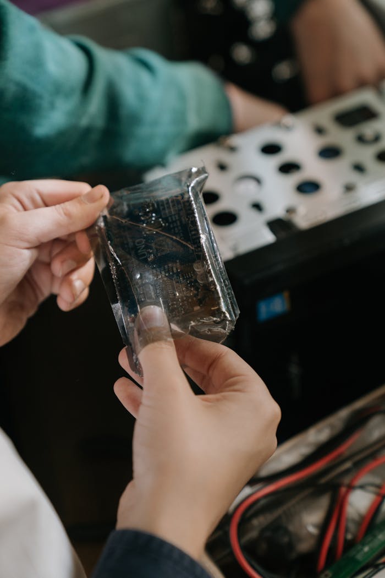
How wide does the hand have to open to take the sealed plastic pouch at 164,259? around 6 cm
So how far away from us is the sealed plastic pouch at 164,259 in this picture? around 44 cm
